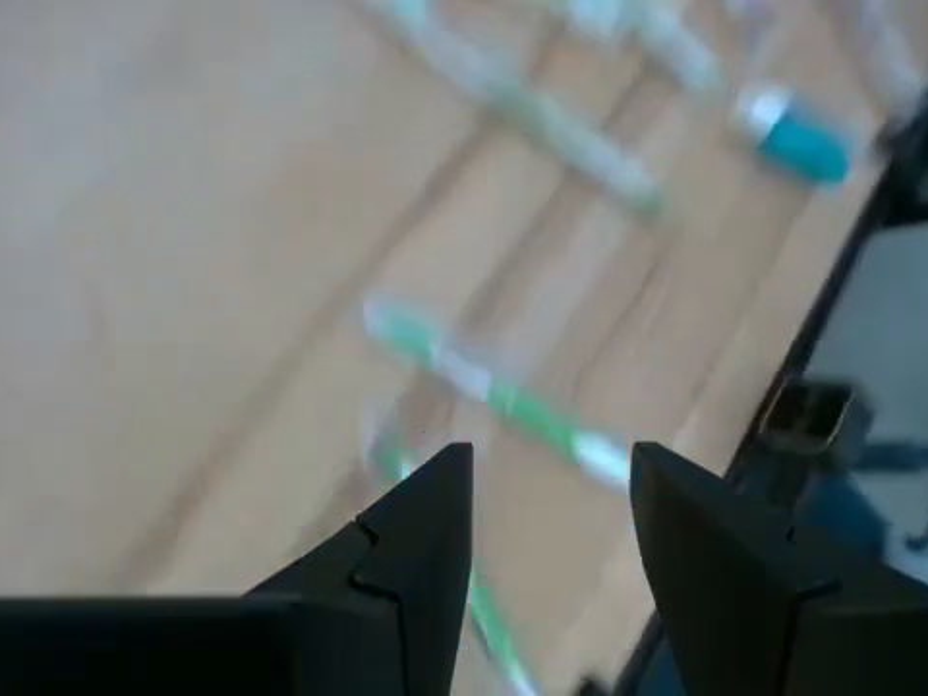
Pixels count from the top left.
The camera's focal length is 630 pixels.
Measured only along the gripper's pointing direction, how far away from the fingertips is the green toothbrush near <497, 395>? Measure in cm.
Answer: 16.7 centimeters
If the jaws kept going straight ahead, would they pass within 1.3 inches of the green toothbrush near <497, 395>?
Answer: No
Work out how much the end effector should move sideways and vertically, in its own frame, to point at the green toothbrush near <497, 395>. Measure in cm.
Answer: Left by 0.8 centimeters, down by 6.0 centimeters
